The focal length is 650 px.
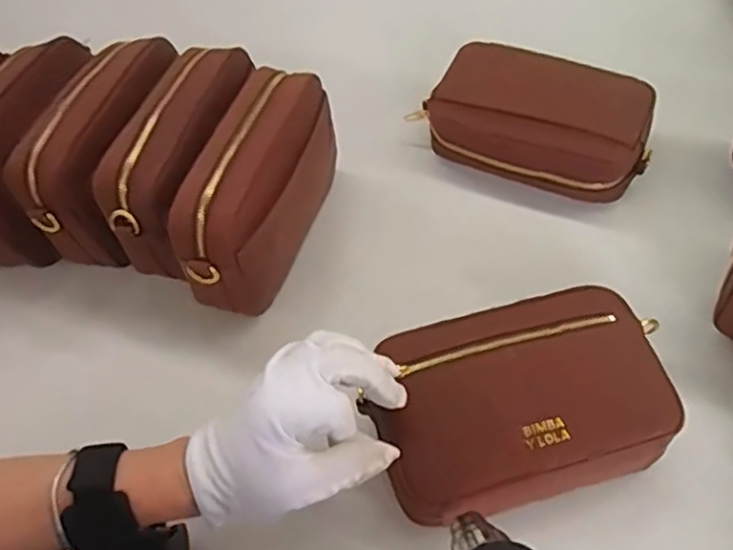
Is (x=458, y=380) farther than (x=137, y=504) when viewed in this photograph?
Yes

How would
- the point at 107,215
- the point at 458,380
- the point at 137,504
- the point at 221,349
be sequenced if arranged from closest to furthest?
the point at 137,504
the point at 458,380
the point at 107,215
the point at 221,349

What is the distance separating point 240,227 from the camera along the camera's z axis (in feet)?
1.537

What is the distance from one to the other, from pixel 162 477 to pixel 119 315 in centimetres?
21.2

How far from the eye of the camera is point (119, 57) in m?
0.559

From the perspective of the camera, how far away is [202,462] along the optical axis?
0.393 m

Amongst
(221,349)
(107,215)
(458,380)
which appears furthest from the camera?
(221,349)

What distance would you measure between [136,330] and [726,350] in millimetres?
474

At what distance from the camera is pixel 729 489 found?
430 mm

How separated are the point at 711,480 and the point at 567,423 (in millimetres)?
122

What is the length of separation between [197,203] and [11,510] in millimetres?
215

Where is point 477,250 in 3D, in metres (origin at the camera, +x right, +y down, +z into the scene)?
(0.101, -0.022, 0.579)

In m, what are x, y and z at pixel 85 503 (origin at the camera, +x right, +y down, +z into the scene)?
(-0.155, 0.126, 0.376)

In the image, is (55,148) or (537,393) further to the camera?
(55,148)

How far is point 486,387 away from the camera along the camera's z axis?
0.423 m

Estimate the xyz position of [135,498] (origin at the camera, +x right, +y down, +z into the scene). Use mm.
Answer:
(-132, 128, 388)

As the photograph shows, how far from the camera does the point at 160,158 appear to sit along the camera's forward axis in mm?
500

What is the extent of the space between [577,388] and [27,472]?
33.1 cm

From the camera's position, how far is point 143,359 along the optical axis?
0.557 metres

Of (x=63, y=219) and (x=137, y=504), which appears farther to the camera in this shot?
(x=63, y=219)

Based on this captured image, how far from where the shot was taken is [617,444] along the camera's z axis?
39.8 centimetres

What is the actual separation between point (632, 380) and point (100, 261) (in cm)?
43.8

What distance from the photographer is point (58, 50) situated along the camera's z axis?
22.81 inches
